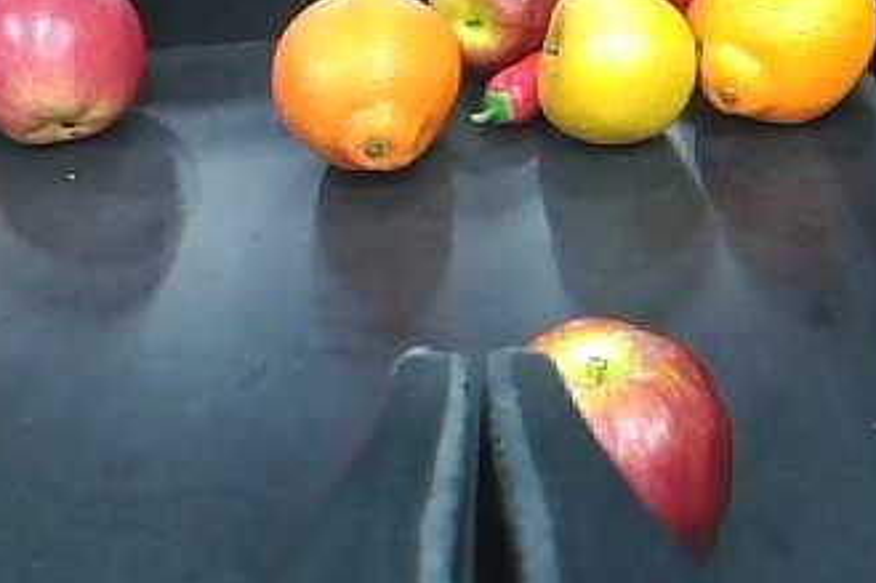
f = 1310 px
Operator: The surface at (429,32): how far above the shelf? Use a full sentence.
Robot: Relative to the shelf, the height of the surface at (429,32) is 0.067 m.
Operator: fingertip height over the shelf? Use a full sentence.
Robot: To bring its tips level with the shelf, the hand must descend 0.261 m.
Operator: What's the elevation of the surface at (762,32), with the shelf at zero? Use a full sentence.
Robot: Relative to the shelf, the height of the surface at (762,32) is 0.060 m.
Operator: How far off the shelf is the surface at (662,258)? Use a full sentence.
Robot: Relative to the shelf, the height of the surface at (662,258) is 0.000 m.
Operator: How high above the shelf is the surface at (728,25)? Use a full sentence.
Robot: The surface at (728,25) is 0.060 m above the shelf.
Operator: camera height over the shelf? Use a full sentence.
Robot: The camera is 0.346 m above the shelf.
